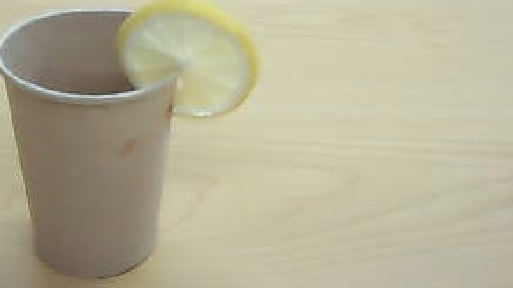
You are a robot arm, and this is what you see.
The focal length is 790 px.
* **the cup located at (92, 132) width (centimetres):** 6
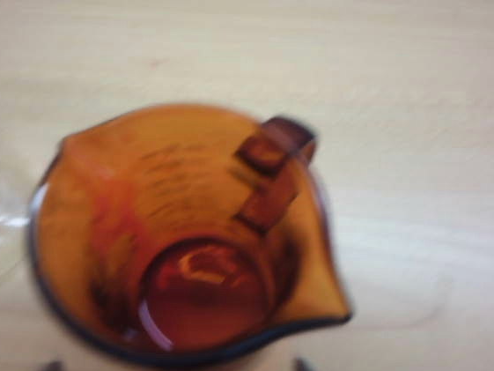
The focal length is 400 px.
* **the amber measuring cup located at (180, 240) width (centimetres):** 6
